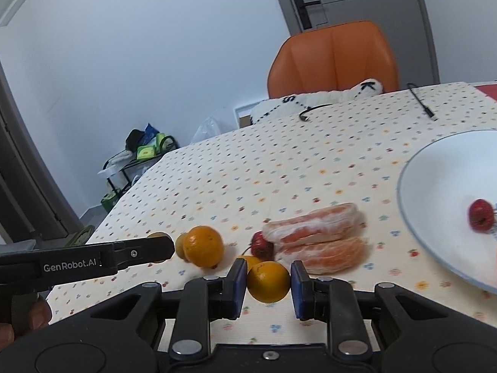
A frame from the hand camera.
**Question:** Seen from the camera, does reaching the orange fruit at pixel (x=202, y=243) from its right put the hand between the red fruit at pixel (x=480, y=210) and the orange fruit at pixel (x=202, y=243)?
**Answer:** Yes

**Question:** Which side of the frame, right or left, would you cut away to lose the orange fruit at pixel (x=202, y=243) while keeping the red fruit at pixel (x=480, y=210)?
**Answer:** Left

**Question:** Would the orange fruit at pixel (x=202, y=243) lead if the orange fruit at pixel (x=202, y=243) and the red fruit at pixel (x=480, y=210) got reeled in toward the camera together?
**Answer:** No

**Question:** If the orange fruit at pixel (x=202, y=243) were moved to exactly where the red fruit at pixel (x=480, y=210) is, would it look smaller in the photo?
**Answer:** No

